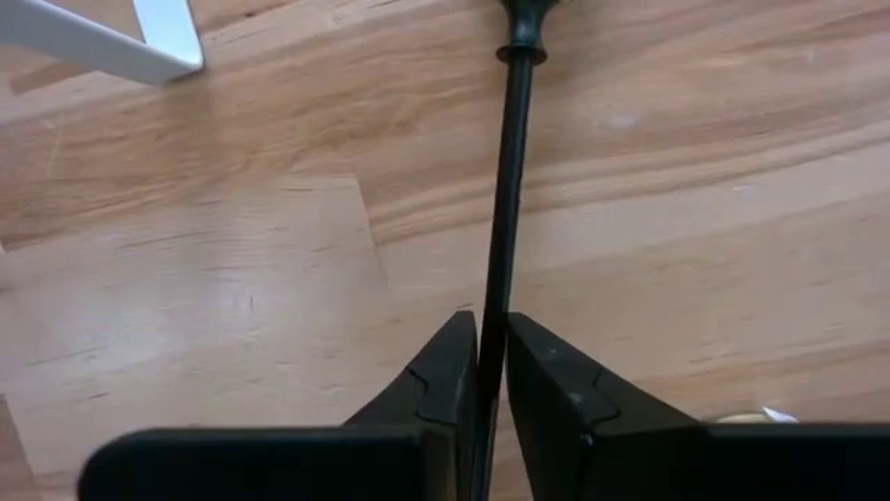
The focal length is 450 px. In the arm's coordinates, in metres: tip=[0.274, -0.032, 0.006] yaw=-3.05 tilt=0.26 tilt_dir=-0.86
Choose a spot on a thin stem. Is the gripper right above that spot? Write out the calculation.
Thin stem: at (497, 272)
Spot straight below the gripper: (502, 306)
Offset right in the image ≈ -0.001 m
Offset up in the image ≈ 0.014 m
Image right, in the arm's axes = (cos(yaw), sin(yaw)) = (cos(-3.05), sin(-3.05)) = (-0.996, -0.091)
Image up, in the arm's axes = (-sin(yaw), cos(yaw)) = (0.091, -0.996)
Move = offset right × image right + offset up × image up = -0.001 × (-0.996, -0.091) + 0.014 × (0.091, -0.996) = (0.002, -0.014) m
New position = tip + move = (0.274, -0.032) + (0.002, -0.014) = (0.276, -0.046) m
Distance to move = √(0.002² + (-0.014)²) = 0.014 m
Lined up (within 0.02 m)? 0.014 < 0.02, so yes
